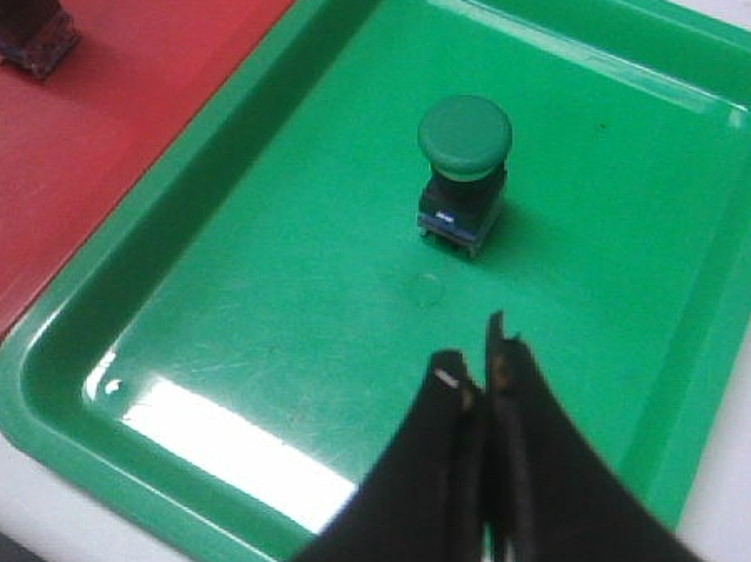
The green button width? 3.8 centimetres
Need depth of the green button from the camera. 32.6 centimetres
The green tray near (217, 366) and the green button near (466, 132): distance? 14.5 centimetres
